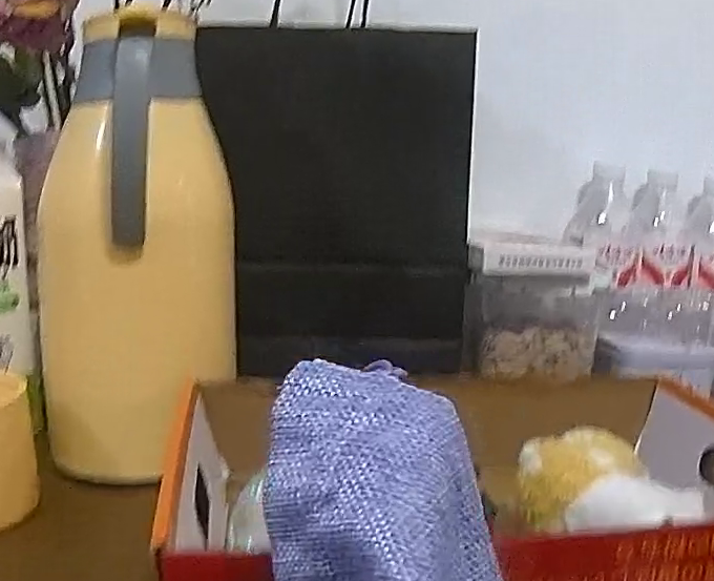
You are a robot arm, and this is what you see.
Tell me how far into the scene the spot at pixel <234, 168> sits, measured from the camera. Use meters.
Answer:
0.634 m
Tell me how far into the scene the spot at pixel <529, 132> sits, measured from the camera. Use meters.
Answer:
0.760 m
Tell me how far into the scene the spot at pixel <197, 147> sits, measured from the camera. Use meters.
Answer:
0.511 m
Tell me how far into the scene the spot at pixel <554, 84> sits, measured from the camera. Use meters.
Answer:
0.754 m
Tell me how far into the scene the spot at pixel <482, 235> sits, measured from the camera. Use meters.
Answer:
0.698 m
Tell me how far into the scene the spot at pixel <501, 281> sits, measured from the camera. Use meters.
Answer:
0.633 m
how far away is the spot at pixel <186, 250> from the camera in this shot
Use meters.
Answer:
0.496 m
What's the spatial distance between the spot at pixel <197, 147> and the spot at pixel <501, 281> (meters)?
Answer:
0.268 m
